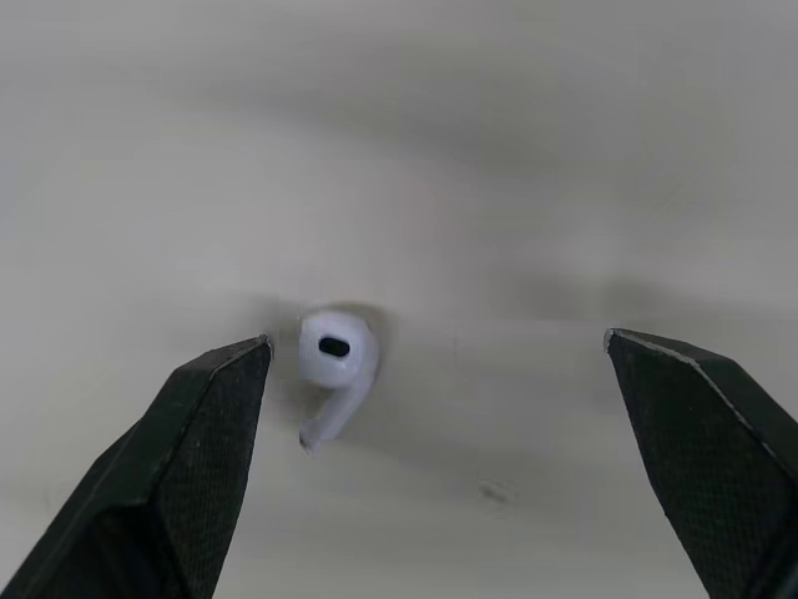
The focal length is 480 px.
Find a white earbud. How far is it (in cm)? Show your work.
Pixel: (339, 348)
Endpoints: (339, 311), (339, 432)
Size in the image = 432 - 311 = 121 px
True size ~ 3.0 cm
Depth = focal length * true size / size in the image = 480 * 3.0 / 121 = 11.9 cm
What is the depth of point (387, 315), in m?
0.114
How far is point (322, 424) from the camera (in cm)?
11.6
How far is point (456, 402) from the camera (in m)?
0.120
